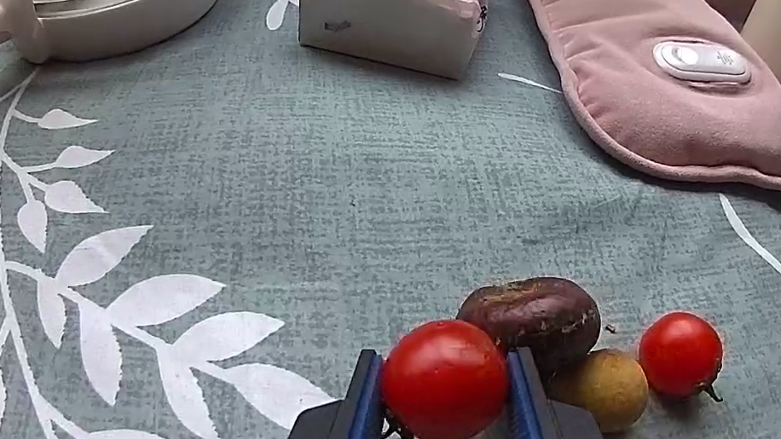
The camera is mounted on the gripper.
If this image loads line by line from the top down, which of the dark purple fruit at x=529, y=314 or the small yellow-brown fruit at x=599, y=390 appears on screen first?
the dark purple fruit
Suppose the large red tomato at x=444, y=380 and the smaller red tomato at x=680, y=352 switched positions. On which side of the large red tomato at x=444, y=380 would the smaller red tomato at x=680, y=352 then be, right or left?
left
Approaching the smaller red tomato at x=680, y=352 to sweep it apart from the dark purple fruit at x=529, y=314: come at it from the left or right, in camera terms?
left
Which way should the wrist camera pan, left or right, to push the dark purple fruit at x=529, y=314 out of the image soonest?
left
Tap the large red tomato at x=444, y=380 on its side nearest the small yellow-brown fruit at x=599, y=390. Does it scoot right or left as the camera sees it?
left
